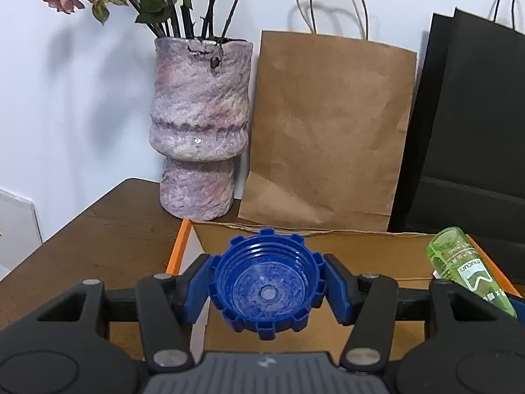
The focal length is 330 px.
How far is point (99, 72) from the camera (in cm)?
51.4
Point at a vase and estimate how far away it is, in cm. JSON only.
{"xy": [200, 111], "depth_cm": 36.9}
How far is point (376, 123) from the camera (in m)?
0.39
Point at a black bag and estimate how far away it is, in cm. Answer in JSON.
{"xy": [504, 113], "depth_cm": 30.9}
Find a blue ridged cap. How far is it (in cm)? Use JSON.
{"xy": [266, 283], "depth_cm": 14.3}
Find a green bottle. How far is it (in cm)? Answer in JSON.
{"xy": [452, 255], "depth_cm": 18.9}
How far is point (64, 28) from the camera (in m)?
0.49
